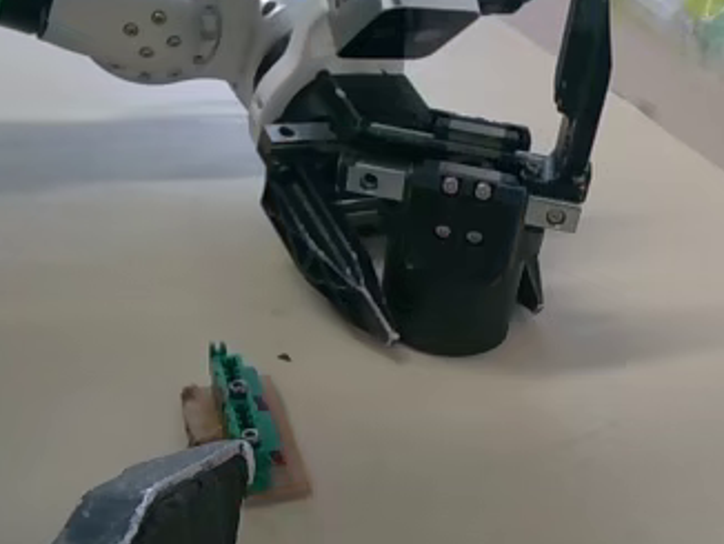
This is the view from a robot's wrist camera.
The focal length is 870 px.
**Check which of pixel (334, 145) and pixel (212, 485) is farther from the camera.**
pixel (334, 145)

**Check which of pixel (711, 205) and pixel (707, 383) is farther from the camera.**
pixel (711, 205)

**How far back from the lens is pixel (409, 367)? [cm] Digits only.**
27.4

